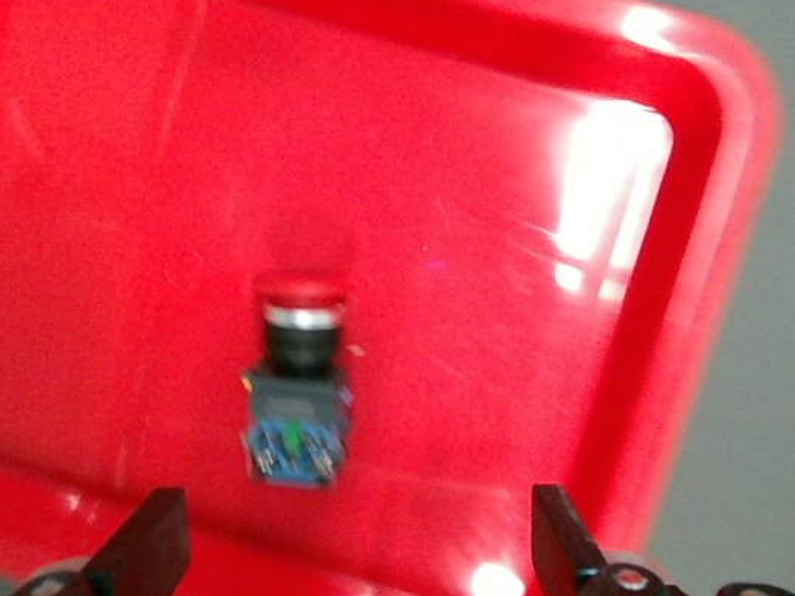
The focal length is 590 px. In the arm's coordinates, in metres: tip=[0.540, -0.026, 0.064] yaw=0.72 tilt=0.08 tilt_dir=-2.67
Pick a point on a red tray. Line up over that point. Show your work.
Red tray: at (90, 160)
Where the gripper would land: (388, 440)
Error right in the picture ≈ -0.122 m
Error up in the picture ≈ 0.117 m
Picture right, in the arm's axes = (cos(yaw), sin(yaw)) = (cos(0.72), sin(0.72)) = (0.752, 0.659)
Picture up, in the arm's axes = (-sin(yaw), cos(yaw)) = (-0.659, 0.752)
Move = error right * picture right + error up * picture up = -0.122 * (0.752, 0.659) + 0.117 * (-0.659, 0.752) = (-0.169, 0.008) m
Goal = tip + move = (0.540, -0.026) + (-0.169, 0.008) = (0.371, -0.018) m
Distance to move = sqrt((-0.169)^2 + 0.008^2) = 0.169 m
Lined up already (within 0.02 m)? 0.169 >= 0.02, so no
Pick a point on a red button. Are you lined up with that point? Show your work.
Red button: at (298, 388)
Where the gripper would land: (388, 440)
Error right in the picture ≈ -0.028 m
Error up in the picture ≈ 0.029 m
Picture right, in the arm's axes = (cos(yaw), sin(yaw)) = (cos(0.72), sin(0.72)) = (0.752, 0.659)
Picture up, in the arm's axes = (-sin(yaw), cos(yaw)) = (-0.659, 0.752)
Move = error right * picture right + error up * picture up = -0.028 * (0.752, 0.659) + 0.029 * (-0.659, 0.752) = (-0.040, 0.003) m
Goal = tip + move = (0.540, -0.026) + (-0.040, 0.003) = (0.500, -0.023) m
Distance to move = sqrt((-0.040)^2 + 0.003^2) = 0.040 m
Lined up (within 0.02 m)? 0.040 >= 0.02, so no
